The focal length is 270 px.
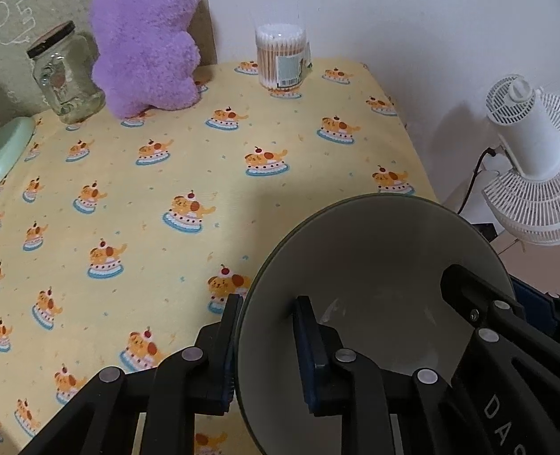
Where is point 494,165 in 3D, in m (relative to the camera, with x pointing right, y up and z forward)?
(0.348, 0.101, 0.333)

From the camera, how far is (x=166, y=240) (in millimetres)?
203

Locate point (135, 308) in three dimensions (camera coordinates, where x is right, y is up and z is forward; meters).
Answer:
(-0.107, -0.060, 0.177)

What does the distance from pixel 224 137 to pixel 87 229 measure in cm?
16.0

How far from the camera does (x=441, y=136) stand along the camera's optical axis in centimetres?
49.1

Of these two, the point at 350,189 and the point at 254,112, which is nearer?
the point at 350,189

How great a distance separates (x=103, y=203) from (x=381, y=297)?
245 millimetres

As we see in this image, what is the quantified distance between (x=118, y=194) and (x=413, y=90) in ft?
1.541

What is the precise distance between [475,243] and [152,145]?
0.282 metres

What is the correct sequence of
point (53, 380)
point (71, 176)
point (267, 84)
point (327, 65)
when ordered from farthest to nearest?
point (327, 65) > point (267, 84) > point (71, 176) > point (53, 380)

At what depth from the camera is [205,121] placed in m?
0.268

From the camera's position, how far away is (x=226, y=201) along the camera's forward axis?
0.220 meters

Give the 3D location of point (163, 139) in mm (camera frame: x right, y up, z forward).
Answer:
(-120, 92, 256)

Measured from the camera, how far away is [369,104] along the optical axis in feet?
0.931

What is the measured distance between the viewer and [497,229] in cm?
91.8

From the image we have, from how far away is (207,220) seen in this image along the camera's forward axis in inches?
8.33

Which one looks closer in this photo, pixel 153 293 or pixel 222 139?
pixel 153 293

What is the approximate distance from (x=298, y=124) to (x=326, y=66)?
0.140m

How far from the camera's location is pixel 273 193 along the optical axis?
0.223 meters

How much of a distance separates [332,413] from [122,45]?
1.077 feet

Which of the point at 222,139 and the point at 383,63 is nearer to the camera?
the point at 222,139

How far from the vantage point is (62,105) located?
248 mm

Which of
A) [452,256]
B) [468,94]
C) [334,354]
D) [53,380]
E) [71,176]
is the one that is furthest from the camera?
[468,94]
